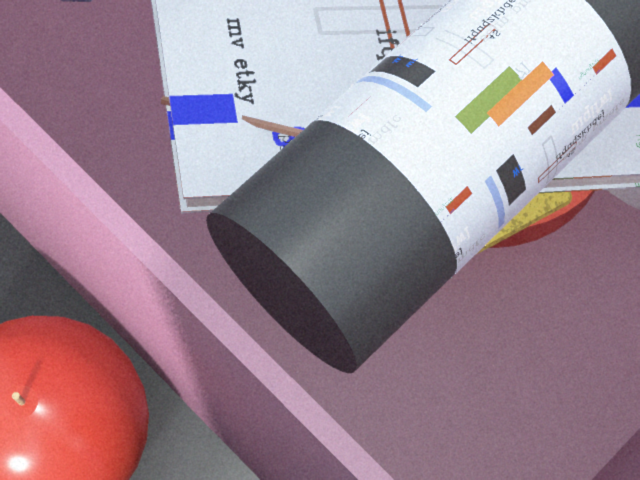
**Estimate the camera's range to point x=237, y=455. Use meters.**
0.511 meters

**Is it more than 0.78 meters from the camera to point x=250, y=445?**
nope

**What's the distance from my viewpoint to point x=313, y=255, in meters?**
0.331 meters

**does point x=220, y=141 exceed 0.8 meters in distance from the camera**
nope

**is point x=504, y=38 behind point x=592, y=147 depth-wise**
nope

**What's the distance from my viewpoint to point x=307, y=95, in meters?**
0.423 meters

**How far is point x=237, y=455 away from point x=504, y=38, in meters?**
0.227 meters

